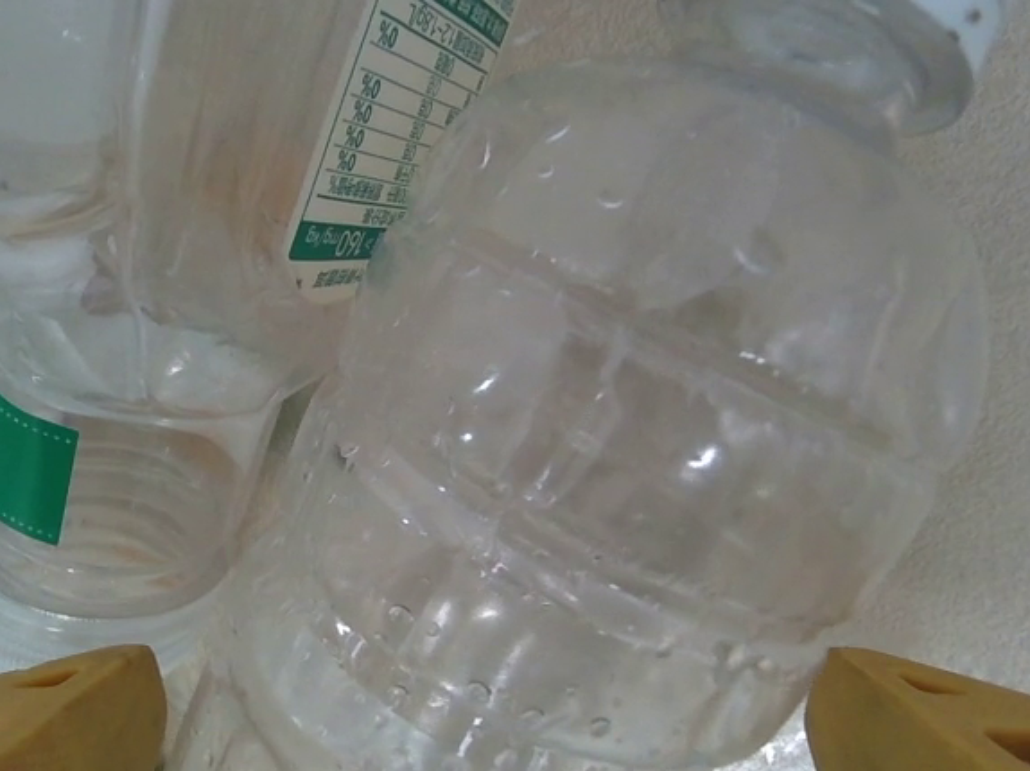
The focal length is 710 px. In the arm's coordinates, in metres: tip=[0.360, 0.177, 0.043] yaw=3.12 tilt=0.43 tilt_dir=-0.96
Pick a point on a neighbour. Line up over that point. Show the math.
Neighbour: pixel (18, 459)
Going straight down, the gripper lands at: (531, 601)
Error right in the picture ≈ -0.059 m
Error up in the picture ≈ 0.029 m
Picture right, in the arm's axes = (cos(yaw), sin(yaw)) = (cos(3.12), sin(3.12)) = (-1.000, 0.022)
Picture up, in the arm's axes = (-sin(yaw), cos(yaw)) = (-0.022, -1.000)
Move = error right · picture right + error up · picture up = -0.059 · (-1.000, 0.022) + 0.029 · (-0.022, -1.000) = (0.058, -0.030) m
Goal = tip + move = (0.360, 0.177) + (0.058, -0.030) = (0.418, 0.147) m
Length of the move = √(0.058² + (-0.030)²) = 0.065 m
Already lined up (within 0.02 m)? 0.065 ≥ 0.02, so no
